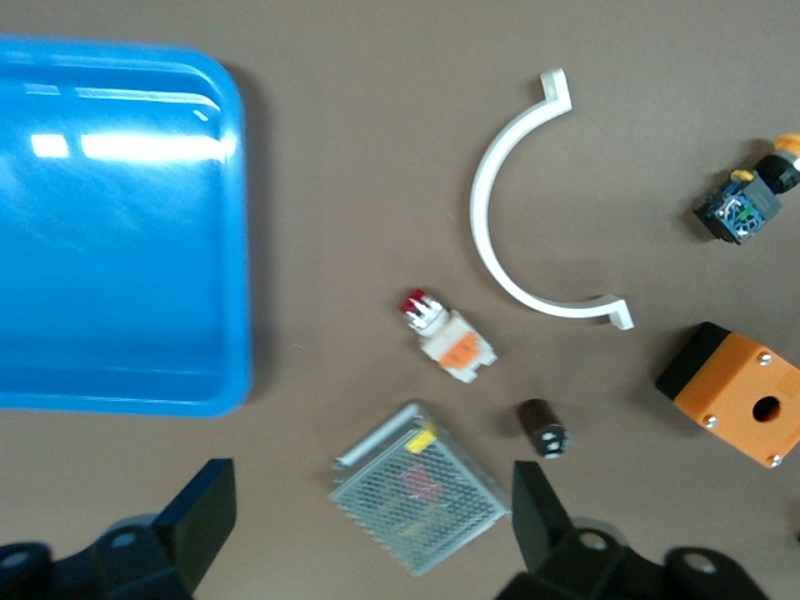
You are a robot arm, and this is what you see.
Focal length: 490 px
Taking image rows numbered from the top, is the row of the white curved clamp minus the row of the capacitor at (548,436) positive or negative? Negative.
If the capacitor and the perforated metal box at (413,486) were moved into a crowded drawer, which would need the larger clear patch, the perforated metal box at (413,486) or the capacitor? The perforated metal box.
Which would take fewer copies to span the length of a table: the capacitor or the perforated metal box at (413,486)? The perforated metal box.
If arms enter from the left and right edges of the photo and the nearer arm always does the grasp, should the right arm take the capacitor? Yes.
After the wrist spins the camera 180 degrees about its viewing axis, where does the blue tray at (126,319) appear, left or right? Right.
